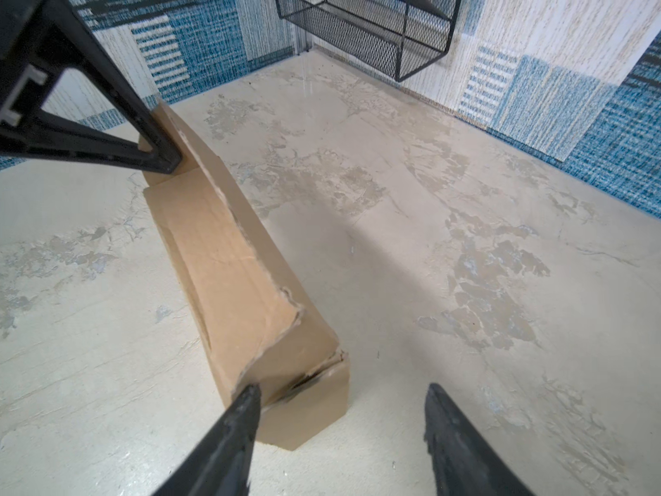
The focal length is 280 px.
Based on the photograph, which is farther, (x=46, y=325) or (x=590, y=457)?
(x=46, y=325)

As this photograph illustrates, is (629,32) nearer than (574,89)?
Yes

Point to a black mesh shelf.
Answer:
(378, 34)

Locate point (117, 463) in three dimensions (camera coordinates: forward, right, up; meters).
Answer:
(0.230, -0.168, -0.160)

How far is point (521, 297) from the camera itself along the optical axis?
29.7 cm

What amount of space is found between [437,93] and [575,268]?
1.253 feet

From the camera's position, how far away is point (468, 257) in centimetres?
32.7

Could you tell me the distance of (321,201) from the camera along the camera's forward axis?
38.5cm

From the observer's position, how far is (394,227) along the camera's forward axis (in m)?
0.35

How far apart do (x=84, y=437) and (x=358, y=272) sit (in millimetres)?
277

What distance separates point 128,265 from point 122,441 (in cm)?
17.4

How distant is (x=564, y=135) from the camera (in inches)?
16.33

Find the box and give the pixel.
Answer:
(225, 257)

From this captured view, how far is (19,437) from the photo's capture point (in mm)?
243

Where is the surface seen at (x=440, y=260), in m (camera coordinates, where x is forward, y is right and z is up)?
(0.327, 0.131, -0.014)

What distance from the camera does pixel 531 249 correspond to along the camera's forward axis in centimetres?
33.2

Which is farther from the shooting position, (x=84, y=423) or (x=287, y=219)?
(x=287, y=219)

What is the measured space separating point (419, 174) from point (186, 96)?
538 mm

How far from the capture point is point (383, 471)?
220 mm
